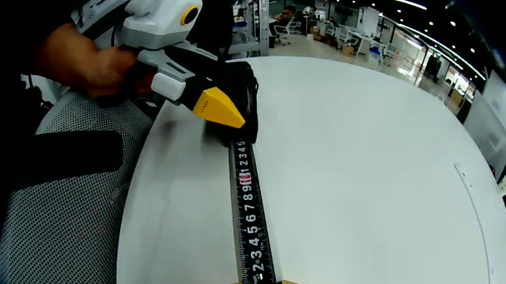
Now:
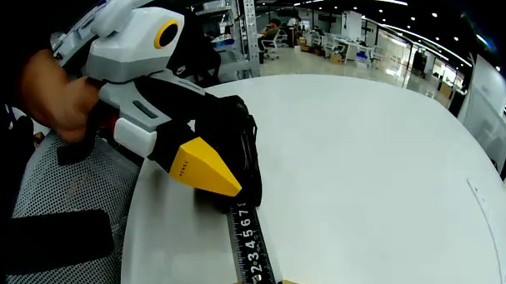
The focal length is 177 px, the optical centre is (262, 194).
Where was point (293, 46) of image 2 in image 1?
[305, 34]
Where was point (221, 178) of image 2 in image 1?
[230, 113]
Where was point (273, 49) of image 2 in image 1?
[285, 35]
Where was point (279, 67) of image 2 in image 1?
[289, 52]
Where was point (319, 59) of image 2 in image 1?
[331, 49]
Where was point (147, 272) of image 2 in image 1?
[150, 198]
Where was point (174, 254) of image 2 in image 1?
[178, 181]
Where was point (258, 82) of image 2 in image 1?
[265, 61]
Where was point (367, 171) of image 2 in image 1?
[351, 133]
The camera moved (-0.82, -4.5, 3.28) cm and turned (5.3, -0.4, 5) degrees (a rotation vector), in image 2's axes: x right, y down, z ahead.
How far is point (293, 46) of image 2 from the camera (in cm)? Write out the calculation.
Match in image 1: (305, 34)
Lens distortion: too large to triangulate
Estimated depth ~ 369.4 cm
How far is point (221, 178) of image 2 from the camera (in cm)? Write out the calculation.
Match in image 1: (230, 113)
Lens distortion: too large to triangulate
Estimated depth ~ 12.1 cm
